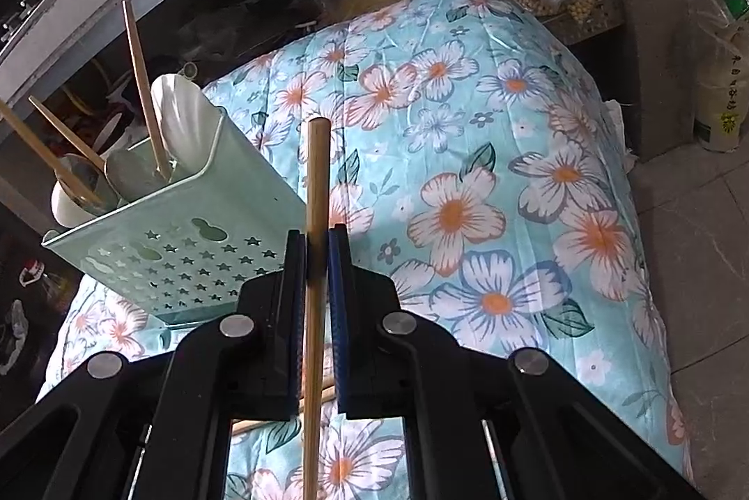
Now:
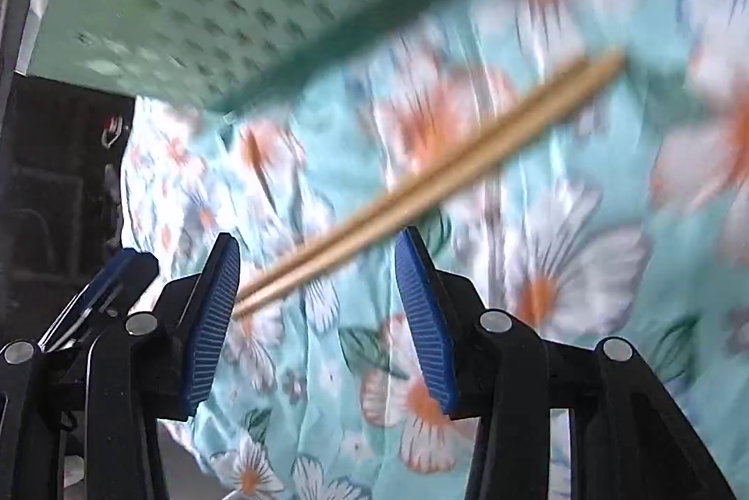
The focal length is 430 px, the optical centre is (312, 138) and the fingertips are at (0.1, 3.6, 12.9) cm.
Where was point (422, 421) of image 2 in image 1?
out of view
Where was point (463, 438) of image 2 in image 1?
out of view
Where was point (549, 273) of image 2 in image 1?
[350, 456]
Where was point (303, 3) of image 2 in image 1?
[245, 282]
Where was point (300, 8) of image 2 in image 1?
[243, 284]
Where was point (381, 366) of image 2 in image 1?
[245, 498]
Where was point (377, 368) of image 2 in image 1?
[243, 499]
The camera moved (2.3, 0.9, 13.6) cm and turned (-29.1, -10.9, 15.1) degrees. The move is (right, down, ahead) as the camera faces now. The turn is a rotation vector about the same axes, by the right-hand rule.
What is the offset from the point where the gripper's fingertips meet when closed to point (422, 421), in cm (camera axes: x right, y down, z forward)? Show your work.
In image 1: out of view, so can't triangulate
Estimated depth: about 13.9 cm
Right of the camera: about 4.3 cm
Down from the camera: about 11.2 cm
From the fingertips = (right, down, depth) - fingertips = (4.3, 11.2, 13.9) - (0.1, 3.6, 12.9) = (4.2, 7.6, 1.0) cm
Between the fingers? no
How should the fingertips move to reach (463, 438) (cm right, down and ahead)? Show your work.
In image 1: out of view, so can't triangulate
Estimated depth: about 12.3 cm
Right of the camera: about 5.6 cm
Down from the camera: about 11.1 cm
From the fingertips = (right, down, depth) - fingertips = (5.6, 11.1, 12.3) - (0.1, 3.6, 12.9) = (5.5, 7.5, -0.6) cm
Between the fingers? no
